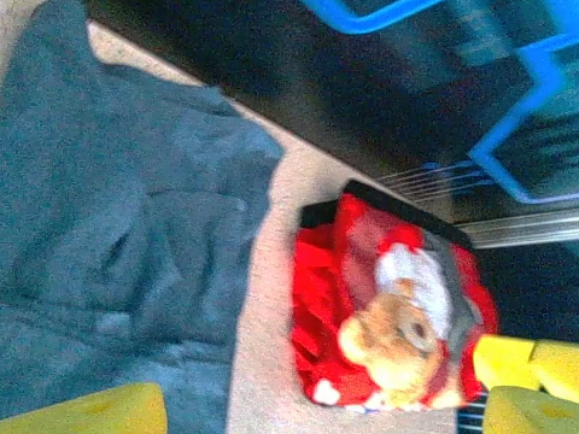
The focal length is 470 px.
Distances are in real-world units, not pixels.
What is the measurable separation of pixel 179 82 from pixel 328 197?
0.734ft

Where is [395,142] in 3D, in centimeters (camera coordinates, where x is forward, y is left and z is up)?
(53.6, -12.1, 8.5)

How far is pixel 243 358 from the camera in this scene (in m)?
0.425

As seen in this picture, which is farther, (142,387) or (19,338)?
(19,338)

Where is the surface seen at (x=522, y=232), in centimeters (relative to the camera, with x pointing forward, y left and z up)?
(76.0, -39.0, -2.5)

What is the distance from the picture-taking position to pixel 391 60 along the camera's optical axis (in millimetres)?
394

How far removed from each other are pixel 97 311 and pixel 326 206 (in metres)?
0.279

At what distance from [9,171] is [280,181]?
0.862 feet

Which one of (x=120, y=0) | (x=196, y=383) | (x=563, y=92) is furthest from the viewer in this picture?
(x=563, y=92)

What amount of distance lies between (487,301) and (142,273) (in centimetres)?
43.7

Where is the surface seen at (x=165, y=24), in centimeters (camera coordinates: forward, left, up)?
(36.6, 9.3, 14.6)

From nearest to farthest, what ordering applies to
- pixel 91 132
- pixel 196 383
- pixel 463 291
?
pixel 91 132 < pixel 196 383 < pixel 463 291

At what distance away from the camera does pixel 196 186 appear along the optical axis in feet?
1.313

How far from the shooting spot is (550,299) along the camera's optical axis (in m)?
0.721

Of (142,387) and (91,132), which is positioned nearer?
(142,387)

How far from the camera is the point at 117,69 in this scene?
0.365 m

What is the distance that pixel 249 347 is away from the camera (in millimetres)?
433

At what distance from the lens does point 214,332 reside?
1.279ft

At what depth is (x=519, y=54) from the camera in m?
0.375

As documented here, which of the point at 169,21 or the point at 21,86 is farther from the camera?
the point at 169,21

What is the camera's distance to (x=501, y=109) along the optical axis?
0.454m

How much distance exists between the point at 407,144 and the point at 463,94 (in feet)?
0.364

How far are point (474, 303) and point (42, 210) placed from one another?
18.49 inches
